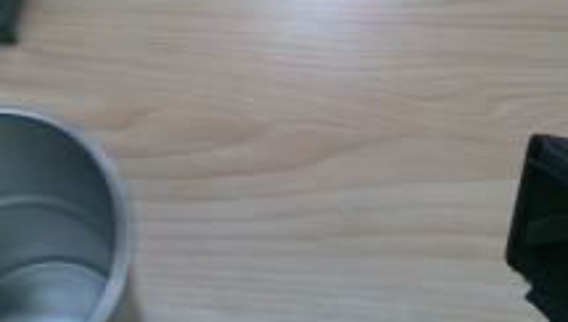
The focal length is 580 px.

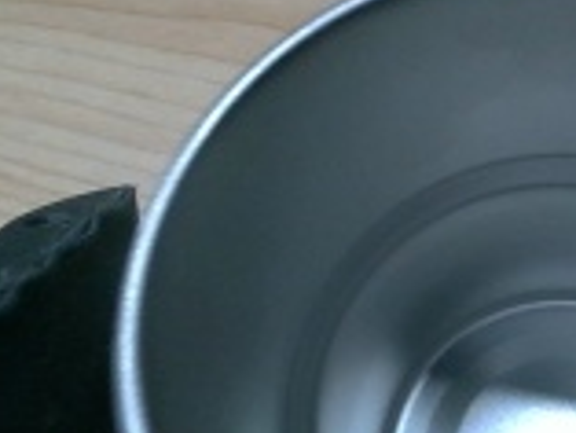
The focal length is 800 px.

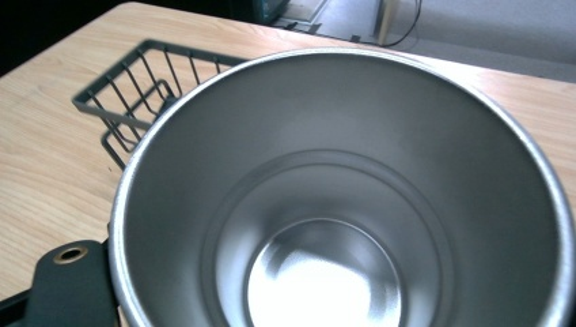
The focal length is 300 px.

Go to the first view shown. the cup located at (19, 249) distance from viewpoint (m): 0.18
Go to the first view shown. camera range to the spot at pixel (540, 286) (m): 0.09
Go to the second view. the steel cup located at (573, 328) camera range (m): 0.10
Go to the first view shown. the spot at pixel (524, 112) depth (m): 0.27
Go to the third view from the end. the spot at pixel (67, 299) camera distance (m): 0.19
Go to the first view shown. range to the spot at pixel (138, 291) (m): 0.20
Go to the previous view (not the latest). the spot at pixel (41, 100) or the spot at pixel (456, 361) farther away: spot at pixel (41, 100)
